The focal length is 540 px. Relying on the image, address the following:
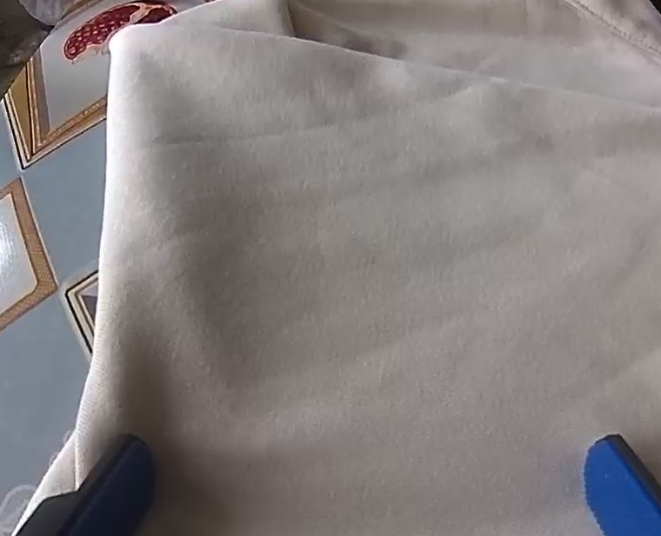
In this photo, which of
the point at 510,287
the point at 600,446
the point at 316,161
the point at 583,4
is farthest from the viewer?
the point at 583,4

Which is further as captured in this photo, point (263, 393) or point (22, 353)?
point (22, 353)

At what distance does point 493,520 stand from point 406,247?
0.229 feet

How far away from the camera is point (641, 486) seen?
0.079 m

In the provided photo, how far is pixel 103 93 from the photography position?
0.212 metres

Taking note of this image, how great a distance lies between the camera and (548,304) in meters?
0.125

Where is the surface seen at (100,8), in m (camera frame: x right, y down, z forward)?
(-0.131, -0.148, 0.258)

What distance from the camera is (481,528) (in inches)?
3.80

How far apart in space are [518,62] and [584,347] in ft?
0.439

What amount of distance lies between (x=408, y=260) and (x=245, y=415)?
0.055m

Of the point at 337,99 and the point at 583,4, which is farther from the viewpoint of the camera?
the point at 583,4

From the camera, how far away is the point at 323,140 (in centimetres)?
15.6

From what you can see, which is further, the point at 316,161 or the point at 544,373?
the point at 316,161

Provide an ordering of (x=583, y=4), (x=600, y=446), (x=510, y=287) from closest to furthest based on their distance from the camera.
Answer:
(x=600, y=446), (x=510, y=287), (x=583, y=4)

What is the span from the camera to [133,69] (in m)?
0.179

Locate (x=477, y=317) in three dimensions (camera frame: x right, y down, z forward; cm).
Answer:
(3.5, 1.2, 12.4)

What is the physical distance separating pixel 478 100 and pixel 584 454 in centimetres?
11.7

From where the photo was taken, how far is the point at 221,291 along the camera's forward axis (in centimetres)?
12.7

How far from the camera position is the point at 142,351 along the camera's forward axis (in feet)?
0.387

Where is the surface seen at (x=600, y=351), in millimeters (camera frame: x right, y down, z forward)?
(65, 20, 117)

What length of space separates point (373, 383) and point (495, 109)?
0.103 metres

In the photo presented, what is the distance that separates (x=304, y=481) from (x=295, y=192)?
0.076 metres

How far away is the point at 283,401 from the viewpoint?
11.4cm
